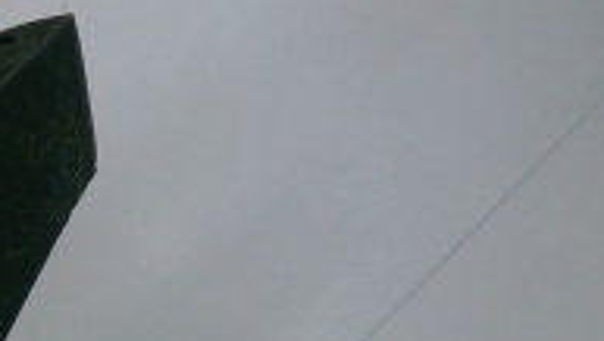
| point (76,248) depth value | 306 millimetres |
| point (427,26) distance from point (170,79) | 166 millimetres |
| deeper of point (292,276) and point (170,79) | point (170,79) |
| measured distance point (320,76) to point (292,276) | 131 millimetres |
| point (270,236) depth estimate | 319 millimetres |
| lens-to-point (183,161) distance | 343 millimetres |
